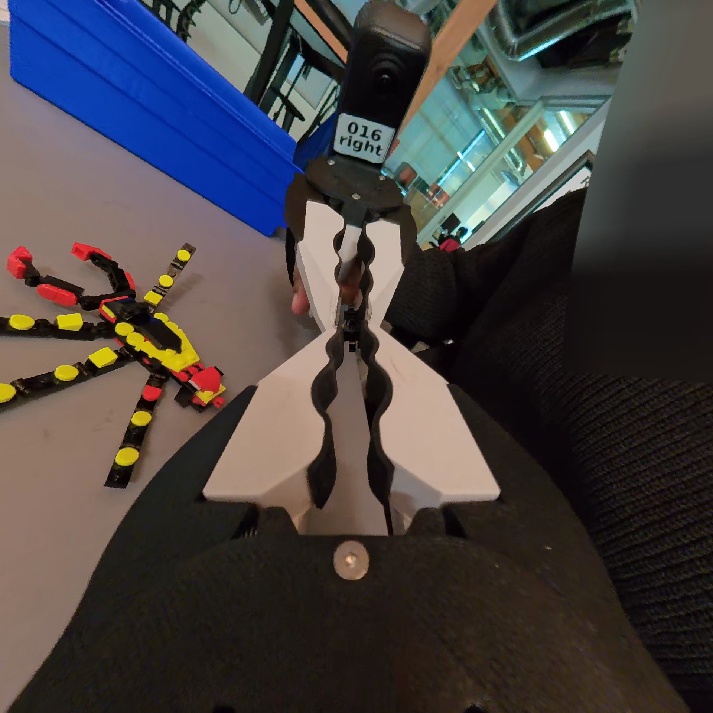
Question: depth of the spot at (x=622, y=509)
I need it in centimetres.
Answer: 17.2 centimetres

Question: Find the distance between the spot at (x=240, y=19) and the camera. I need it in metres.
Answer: 4.646 metres

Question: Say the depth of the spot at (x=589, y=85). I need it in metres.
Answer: 2.666 metres

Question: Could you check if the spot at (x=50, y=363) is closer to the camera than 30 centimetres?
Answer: yes

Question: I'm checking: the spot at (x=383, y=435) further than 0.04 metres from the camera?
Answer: yes

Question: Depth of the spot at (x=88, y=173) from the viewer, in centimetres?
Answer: 26.3 centimetres

